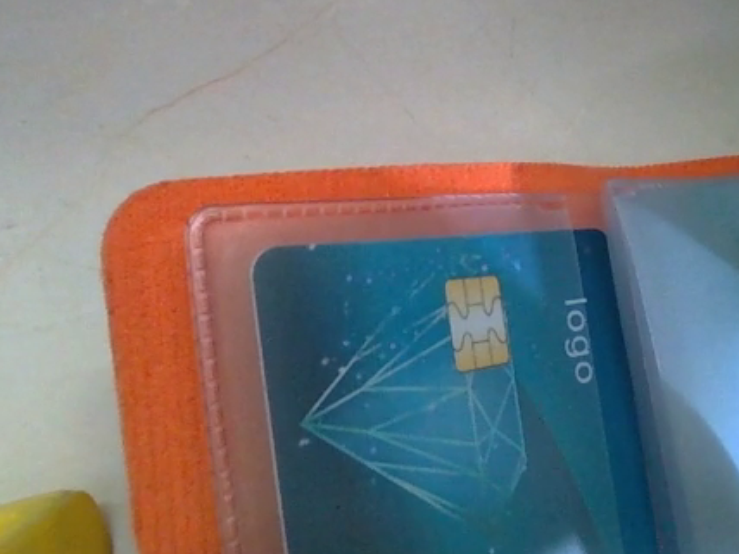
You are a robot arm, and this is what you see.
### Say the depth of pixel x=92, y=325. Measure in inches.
It's roughly 4.0 inches from the lens.

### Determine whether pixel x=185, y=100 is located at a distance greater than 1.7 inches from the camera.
Yes.

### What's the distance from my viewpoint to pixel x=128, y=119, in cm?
About 10.4 centimetres from the camera.

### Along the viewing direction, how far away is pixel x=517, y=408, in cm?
The depth is 8.6 centimetres.

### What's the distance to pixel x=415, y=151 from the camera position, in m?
Approximately 0.107 metres.

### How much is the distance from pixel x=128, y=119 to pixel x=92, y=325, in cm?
~3.1 centimetres

